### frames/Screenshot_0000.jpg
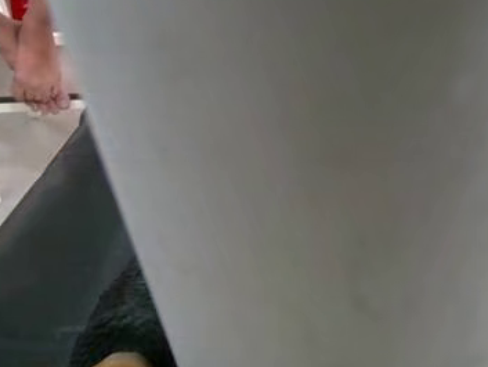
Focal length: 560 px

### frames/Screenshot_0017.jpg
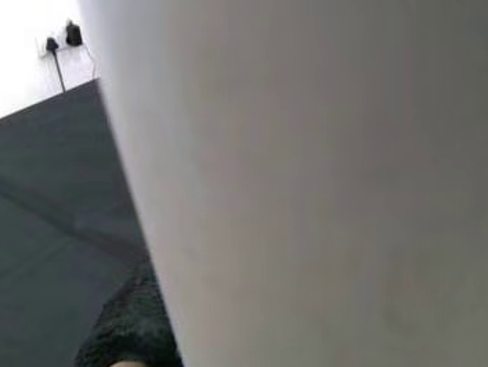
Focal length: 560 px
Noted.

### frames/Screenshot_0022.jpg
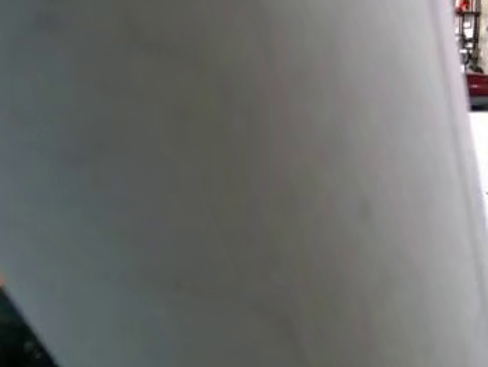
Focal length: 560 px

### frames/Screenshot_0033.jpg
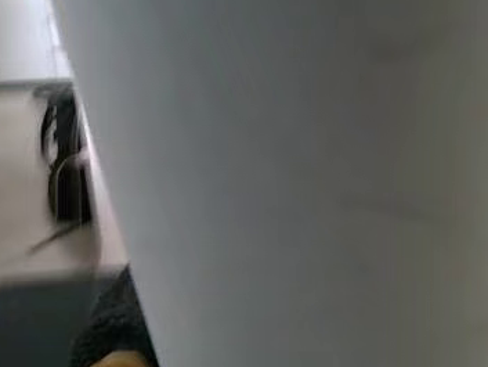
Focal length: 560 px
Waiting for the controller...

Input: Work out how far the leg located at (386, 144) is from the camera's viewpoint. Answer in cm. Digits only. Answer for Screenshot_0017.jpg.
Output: 4.5
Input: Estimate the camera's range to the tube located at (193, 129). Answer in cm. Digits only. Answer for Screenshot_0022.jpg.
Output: 4.8
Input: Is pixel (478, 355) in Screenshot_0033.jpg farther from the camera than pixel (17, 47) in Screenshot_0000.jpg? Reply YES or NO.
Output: NO
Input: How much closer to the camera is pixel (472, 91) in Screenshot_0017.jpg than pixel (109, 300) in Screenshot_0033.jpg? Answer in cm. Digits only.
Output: 3.6
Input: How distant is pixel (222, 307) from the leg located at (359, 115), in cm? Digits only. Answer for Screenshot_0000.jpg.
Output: 2.7
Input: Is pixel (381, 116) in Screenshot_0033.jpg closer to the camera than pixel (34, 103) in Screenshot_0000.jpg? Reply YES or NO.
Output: YES
